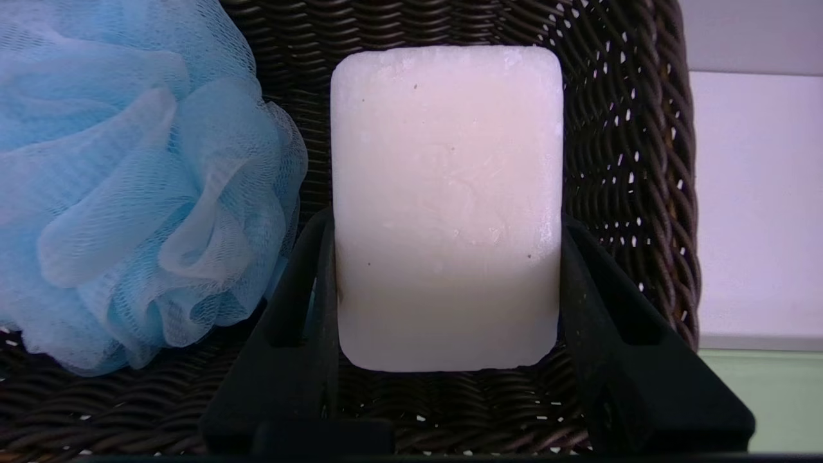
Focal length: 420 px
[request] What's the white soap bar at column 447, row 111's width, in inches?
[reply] It's about 2.4 in across.
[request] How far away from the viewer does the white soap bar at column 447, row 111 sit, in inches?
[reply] Depth: 4.2 in.
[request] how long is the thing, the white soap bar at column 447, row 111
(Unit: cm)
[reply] around 8.7 cm
